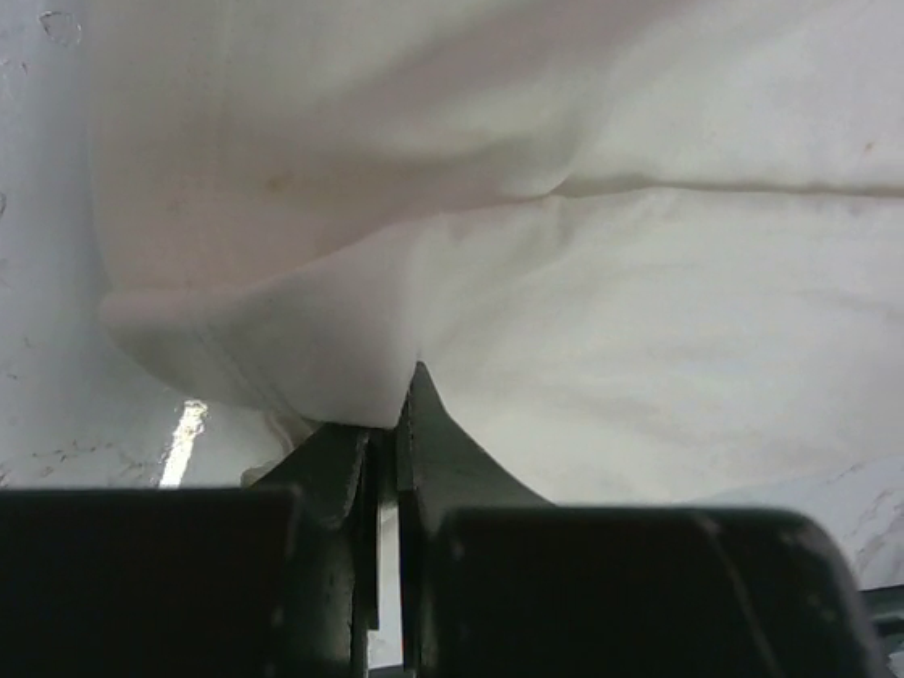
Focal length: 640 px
fingertips → the cloth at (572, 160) - 6.5 centimetres
